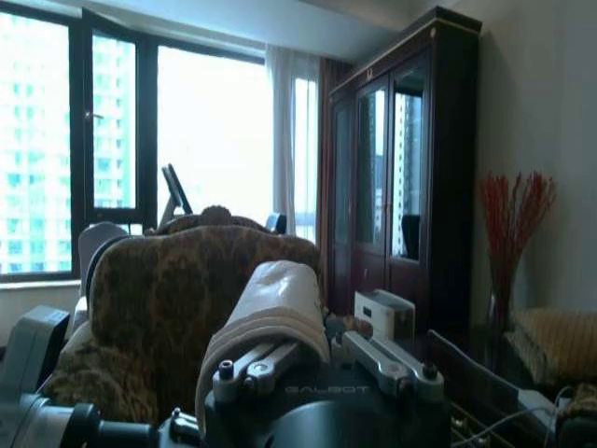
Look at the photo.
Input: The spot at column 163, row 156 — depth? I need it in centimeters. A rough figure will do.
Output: roughly 314 cm
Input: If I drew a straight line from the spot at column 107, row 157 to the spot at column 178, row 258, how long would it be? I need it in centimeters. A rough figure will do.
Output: roughly 227 cm
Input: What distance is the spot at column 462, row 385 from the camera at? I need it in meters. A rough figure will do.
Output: roughly 1.36 m
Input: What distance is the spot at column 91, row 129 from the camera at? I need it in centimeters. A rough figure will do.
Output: roughly 289 cm
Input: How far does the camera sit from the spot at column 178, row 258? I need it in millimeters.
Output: roughly 1274 mm
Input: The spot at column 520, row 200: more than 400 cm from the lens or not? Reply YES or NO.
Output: NO
